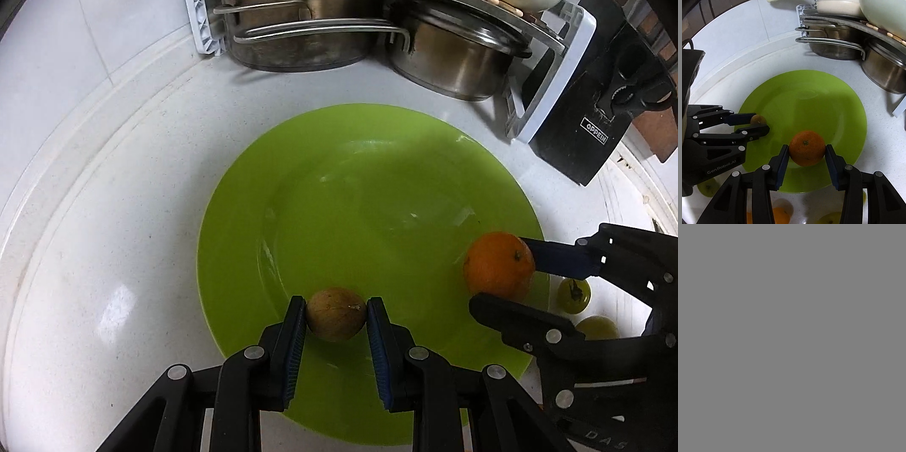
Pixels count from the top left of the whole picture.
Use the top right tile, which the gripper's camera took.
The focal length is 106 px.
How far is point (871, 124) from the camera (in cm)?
15.6
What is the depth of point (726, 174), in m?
0.13
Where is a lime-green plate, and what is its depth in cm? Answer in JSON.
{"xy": [805, 96], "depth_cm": 19.2}
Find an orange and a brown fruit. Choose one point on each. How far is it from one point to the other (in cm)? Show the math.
Orange: at (807, 148), depth ≈ 10.0 cm
Brown fruit: at (758, 119), depth ≈ 14.9 cm
Difference across the image ≈ 7.8 cm
Depth difference = 14.9 - 10.0 = 4.9 cm
Total distance = √(difference across the image² + depth difference²) = √(7.8² + 4.9²) = 9.2 cm
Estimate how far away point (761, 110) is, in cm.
18.5
